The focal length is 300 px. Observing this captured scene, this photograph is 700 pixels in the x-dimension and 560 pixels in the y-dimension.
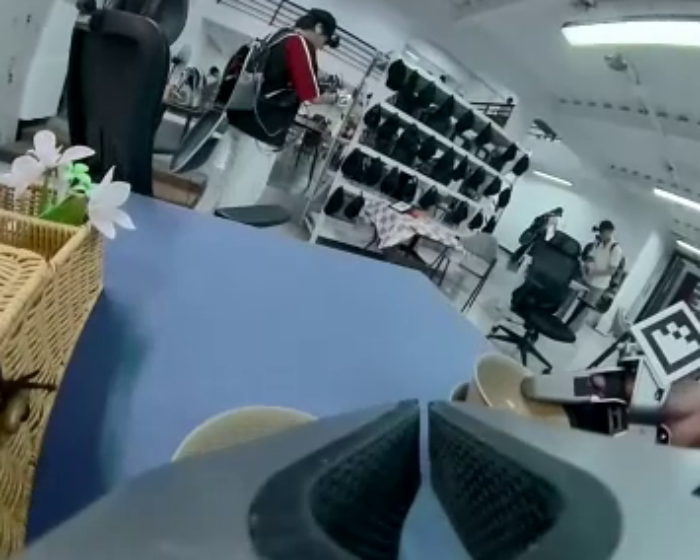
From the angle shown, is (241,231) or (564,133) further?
(564,133)

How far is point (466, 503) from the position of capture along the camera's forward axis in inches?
3.01

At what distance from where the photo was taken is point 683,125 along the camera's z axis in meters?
1.551

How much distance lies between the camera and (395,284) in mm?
644

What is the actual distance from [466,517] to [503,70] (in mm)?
4183

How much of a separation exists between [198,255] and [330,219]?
7.836ft

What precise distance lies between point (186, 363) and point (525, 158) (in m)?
3.614

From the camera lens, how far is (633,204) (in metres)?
3.469

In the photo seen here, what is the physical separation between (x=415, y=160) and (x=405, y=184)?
0.260m

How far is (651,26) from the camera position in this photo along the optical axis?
78.4 cm

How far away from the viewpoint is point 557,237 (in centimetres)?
221.8

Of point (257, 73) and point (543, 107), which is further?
point (543, 107)

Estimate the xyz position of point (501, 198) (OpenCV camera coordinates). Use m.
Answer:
(1.767, -0.963, 3.090)

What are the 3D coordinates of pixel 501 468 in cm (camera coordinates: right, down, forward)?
(3.8, 5.3, 6.7)

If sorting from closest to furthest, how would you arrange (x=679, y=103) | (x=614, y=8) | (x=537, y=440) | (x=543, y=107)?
1. (x=537, y=440)
2. (x=614, y=8)
3. (x=679, y=103)
4. (x=543, y=107)

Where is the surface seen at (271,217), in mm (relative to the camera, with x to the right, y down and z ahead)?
(-219, -166, 812)

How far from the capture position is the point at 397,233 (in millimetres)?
2057

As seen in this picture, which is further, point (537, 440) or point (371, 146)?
point (371, 146)

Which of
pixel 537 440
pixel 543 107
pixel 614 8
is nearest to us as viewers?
pixel 537 440

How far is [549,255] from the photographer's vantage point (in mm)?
2202

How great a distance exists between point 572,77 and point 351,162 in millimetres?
2762

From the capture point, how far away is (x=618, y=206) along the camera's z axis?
11.898 ft

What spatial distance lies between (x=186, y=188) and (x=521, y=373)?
294.8 centimetres
